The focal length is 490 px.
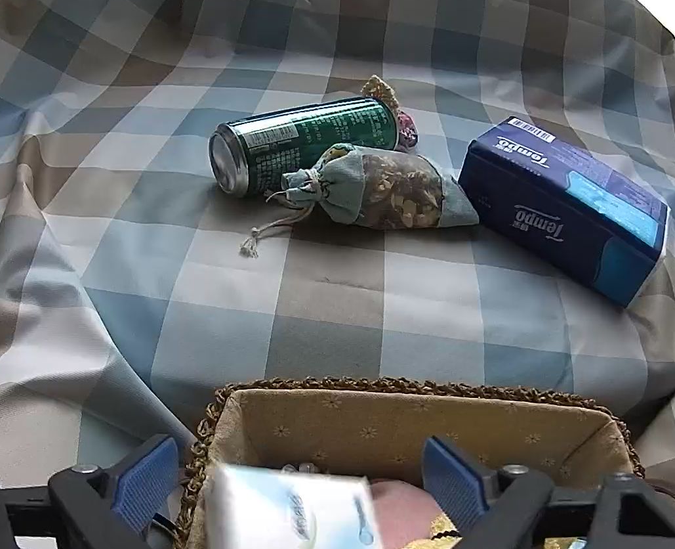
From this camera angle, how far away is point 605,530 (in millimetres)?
67

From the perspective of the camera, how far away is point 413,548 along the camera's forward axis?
7.49 inches

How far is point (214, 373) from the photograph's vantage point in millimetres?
256

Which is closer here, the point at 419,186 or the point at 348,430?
the point at 348,430

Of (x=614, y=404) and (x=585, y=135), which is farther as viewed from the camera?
(x=585, y=135)

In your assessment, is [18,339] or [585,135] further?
[585,135]

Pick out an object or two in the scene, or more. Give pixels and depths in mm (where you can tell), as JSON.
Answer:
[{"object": "green can", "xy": [300, 144], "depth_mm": 335}, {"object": "small white tissue pack", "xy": [296, 525]}, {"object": "blue Tempo tissue pack", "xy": [569, 207], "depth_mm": 308}, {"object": "drawstring fabric pouch", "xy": [385, 190], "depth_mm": 322}, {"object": "wicker basket", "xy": [405, 391], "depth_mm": 241}]

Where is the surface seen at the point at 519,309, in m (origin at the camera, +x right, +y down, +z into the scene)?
(0.118, 0.021, 0.301)

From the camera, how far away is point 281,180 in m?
0.343

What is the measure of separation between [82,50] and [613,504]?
2.067 ft

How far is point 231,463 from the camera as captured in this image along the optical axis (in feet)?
0.711

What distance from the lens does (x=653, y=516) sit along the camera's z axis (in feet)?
0.234

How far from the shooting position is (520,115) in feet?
1.809

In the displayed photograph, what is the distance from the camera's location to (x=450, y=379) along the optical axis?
26.8 cm

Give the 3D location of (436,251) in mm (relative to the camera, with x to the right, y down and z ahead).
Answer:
(67, -16, 329)

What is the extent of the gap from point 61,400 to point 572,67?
0.697 m

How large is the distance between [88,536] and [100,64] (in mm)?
587

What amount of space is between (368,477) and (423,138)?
0.320m
